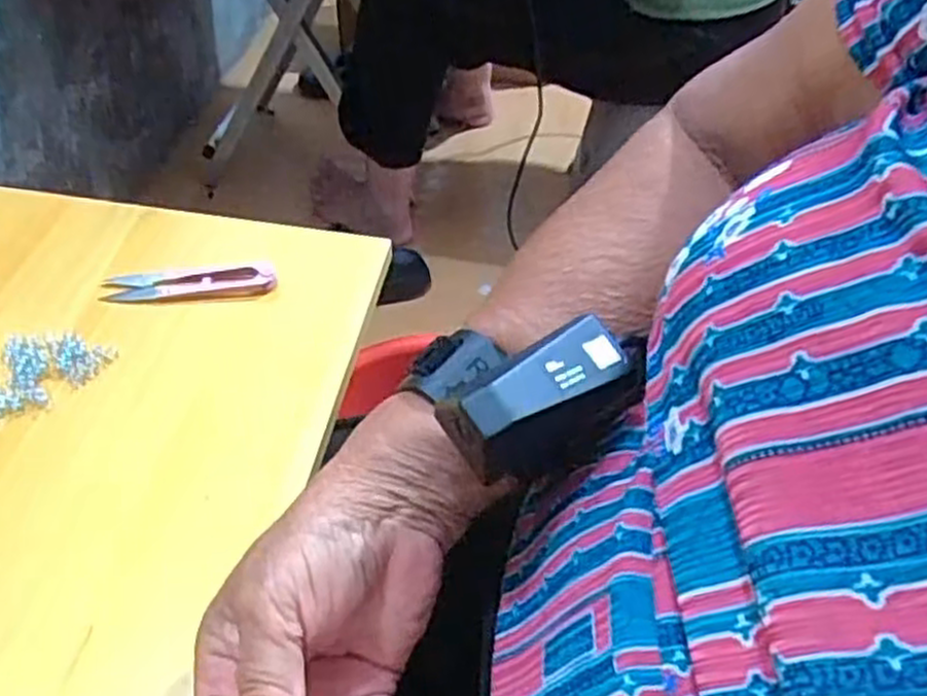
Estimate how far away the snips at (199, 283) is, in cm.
48.1
